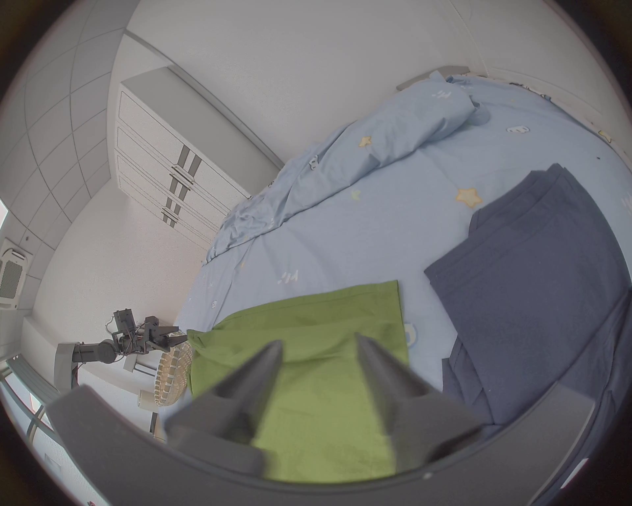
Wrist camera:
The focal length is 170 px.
What distance is the spot at pixel x=444, y=150 from the camera at? Measure in cm. No need to be exact. Return JSON.
Answer: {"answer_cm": 24}
I want to know how far the spot at pixel x=451, y=317 is from the camera. Measure in cm. No need to be exact. Return JSON.
Answer: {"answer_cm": 12}
please estimate depth for the spot at pixel x=417, y=119
Measure in cm. No need to be exact. Return JSON.
Answer: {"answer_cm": 27}
Of the spot at pixel x=307, y=175 and the spot at pixel x=319, y=217, which sits deeper in the scene? Return JSON.
Answer: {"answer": "spot at pixel x=307, y=175"}
